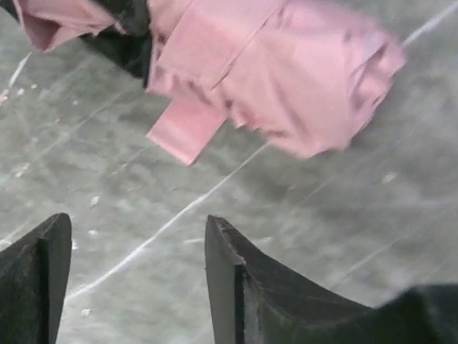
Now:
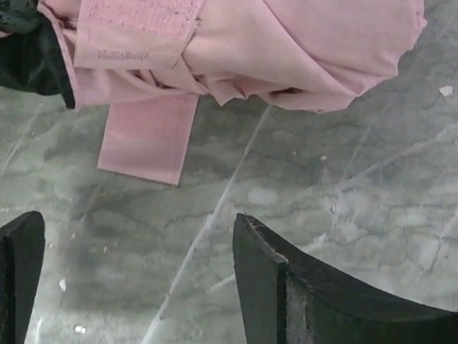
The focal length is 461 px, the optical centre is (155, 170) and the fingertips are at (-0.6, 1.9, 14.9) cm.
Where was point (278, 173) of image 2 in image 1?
[257, 186]
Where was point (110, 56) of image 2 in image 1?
[178, 68]
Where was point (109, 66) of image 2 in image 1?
[176, 73]
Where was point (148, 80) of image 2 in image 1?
[196, 91]
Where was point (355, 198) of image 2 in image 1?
[302, 221]
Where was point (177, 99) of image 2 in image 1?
[212, 114]
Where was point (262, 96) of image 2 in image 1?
[263, 131]
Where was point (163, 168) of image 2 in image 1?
[186, 153]
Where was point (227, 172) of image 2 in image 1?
[226, 172]
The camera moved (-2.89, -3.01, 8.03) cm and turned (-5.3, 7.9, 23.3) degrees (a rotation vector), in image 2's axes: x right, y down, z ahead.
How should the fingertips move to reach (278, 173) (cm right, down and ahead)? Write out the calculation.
In image 1: (257, 186)
Lens distortion: small
Corrected for the turn = (257, 186) rotated by (5.3, -7.9, -23.3) degrees = (183, 116)
Shift in x = 183 − 278 = -95 px
Pixels from centre = 183 − 155 = 28 px
Depth = (focal length × move right − pixels from centre × move ahead) ÷ shift = (461 × (-2.89) − 28 × 8.03) ÷ (-95) = (-1332.29 − 224.84) ÷ (-95) = -1557.13 ÷ (-95) = 16.4 cm
Right of the camera = (x − centre x) × depth ÷ focal length = (278 − 155) × 16.4 ÷ 461 = 4.4 cm
Down from the camera = (y − centre y) × depth ÷ focal length = (173 − 170) × 16.4 ÷ 461 = 0.1 cm
Offset = (right, down, depth) − fingertips = (4.4, 0.1, 16.4) − (-0.6, 1.9, 14.9) = (5.0, -1.8, 1.5) cm
If I closed now, would that point be between the fingertips? no
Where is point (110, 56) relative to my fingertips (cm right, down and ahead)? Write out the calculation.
In image 1: (178, 68)
Lens distortion: small
Corrected for the turn = (178, 68) rotated by (5.3, -7.9, -23.3) degrees = (63, 34)
Shift in x = 63 − 110 = -47 px
Pixels from centre = 63 − 155 = -92 px
Depth = (focal length × move right − pixels from centre × move ahead) ÷ shift = (461 × (-2.89) − (-92) × 8.03) ÷ (-47) = (-1332.29 − (-738.76)) ÷ (-47) = -593.53 ÷ (-47) = 12.6 cm
Right of the camera = (x − centre x) × depth ÷ focal length = (110 − 155) × 12.6 ÷ 461 = -1.2 cm
Down from the camera = (y − centre y) × depth ÷ focal length = (56 − 170) × 12.6 ÷ 461 = -3.1 cm
Offset = (right, down, depth) − fingertips = (-1.2, -3.1, 12.6) − (-0.6, 1.9, 14.9) = (-0.6, -5.0, -2.3) cm
If I closed now, would that point be between the fingertips? no
